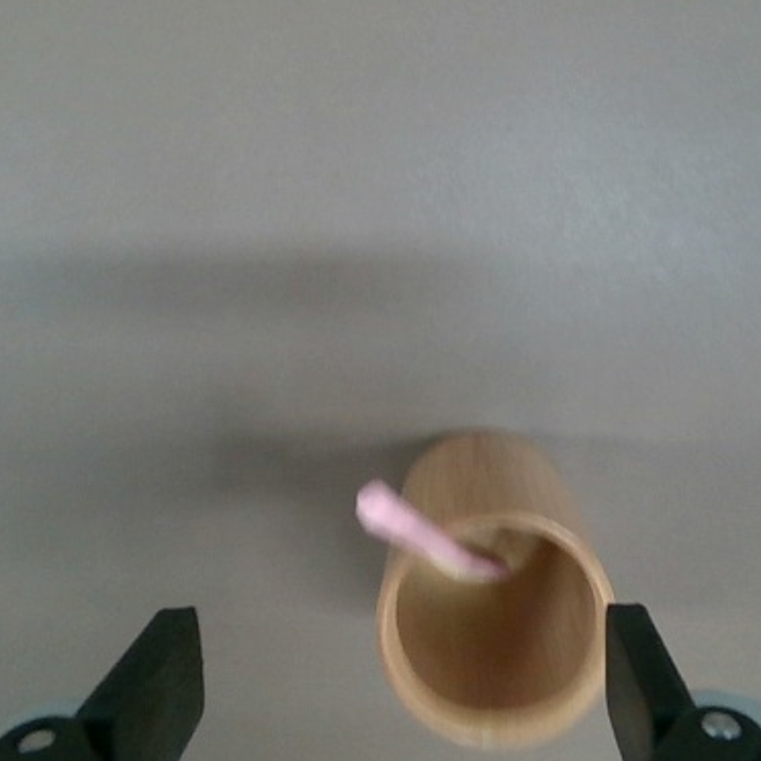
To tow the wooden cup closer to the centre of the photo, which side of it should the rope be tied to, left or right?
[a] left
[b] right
a
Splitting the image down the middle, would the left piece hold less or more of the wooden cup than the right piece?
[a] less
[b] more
a
